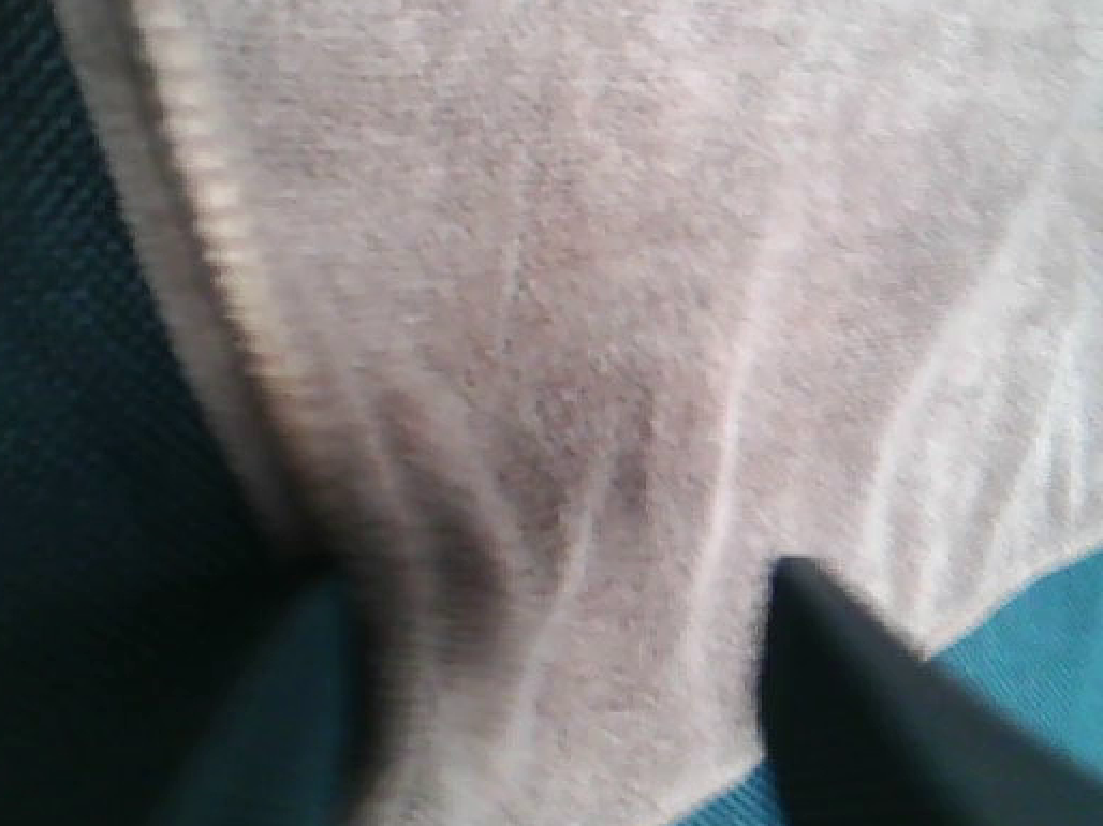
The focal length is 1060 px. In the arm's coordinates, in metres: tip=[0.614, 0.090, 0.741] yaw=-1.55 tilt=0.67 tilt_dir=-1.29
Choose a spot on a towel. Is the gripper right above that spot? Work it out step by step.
Towel: pixel (683, 318)
Spot straight below the gripper: (483, 595)
Gap right in the image ≈ 0.036 m
Gap up in the image ≈ 0.031 m
Image right, in the arm's axes = (cos(yaw), sin(yaw)) = (cos(-1.55), sin(-1.55)) = (0.021, -1.000)
Image up, in the arm's axes = (-sin(yaw), cos(yaw)) = (1.000, 0.021)
Move = gap right · image right + gap up · image up = 0.036 · (0.021, -1.000) + 0.031 · (1.000, 0.021) = (0.032, -0.035) m
New position = tip + move = (0.614, 0.090) + (0.032, -0.035) = (0.646, 0.055) m
Distance to move = √(0.032² + (-0.035)²) = 0.047 m
Lined up (within 0.02 m)? 0.047 ≥ 0.02, so no
